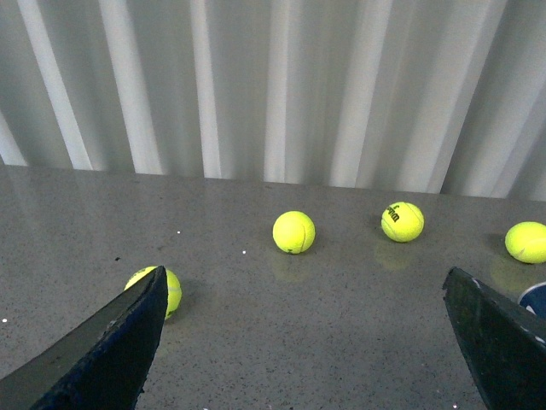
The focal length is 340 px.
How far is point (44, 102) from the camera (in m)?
0.72
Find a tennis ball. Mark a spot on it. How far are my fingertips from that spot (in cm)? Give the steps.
Where the fingertips would meet: pixel (302, 281), depth: about 10.2 cm
Tennis ball: pixel (294, 226), depth: about 52.3 cm
Forward = object depth - fingertip depth = 52.3 - 10.2 = 42.1 cm
Right of the fingertips: about 2.5 cm
Down from the fingertips: about 0.4 cm
Total distance = sqrt(forward^2 + right^2 + down^2) = sqrt(42.1^2 + 2.5^2 + 0.4^2) = 42.2 cm
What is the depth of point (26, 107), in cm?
73.2
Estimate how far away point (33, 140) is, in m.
0.78
